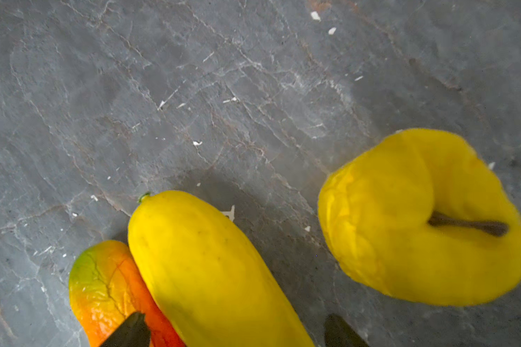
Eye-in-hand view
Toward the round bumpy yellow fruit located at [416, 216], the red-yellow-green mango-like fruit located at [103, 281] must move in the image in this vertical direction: up.
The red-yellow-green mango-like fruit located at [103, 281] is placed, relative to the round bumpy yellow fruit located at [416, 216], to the left in this shot.
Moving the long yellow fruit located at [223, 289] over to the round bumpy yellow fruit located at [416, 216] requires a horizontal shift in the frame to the right.
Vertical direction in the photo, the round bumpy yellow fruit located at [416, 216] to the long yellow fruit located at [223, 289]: down.
